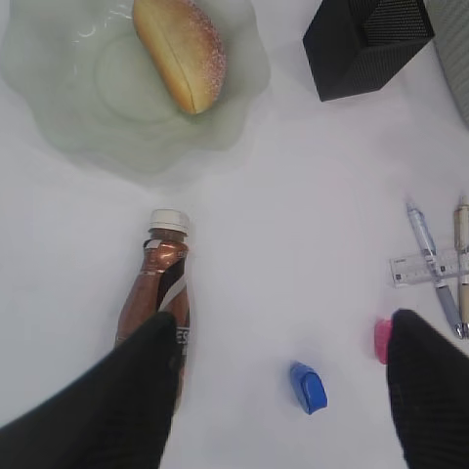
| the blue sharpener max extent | 1.9 in |
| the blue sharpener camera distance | 16.1 in |
